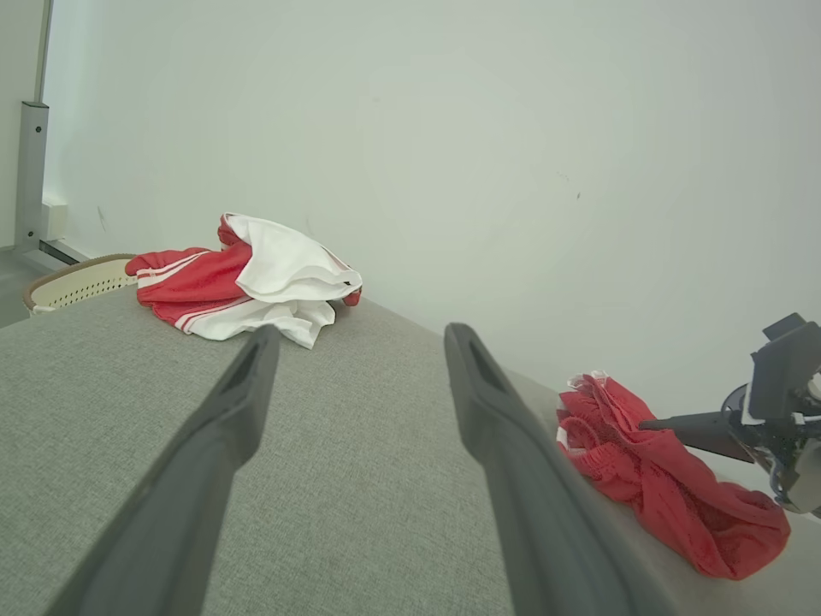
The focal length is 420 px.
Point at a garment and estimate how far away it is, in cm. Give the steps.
Location: (718, 523)
Endpoints: (637, 518), (687, 451)
Apparent span = √((687 − 637)² + (518 − 451)²) = 84 px
Real span ≈ 6.7 cm
Distance from the camera = focal length × real span / apparent span = 420 × 6.7 / 84 = 33.5 cm
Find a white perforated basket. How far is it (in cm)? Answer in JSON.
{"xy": [95, 276], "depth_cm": 80.6}
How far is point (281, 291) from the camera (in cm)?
38.8
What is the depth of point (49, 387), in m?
0.28
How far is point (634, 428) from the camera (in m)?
0.36
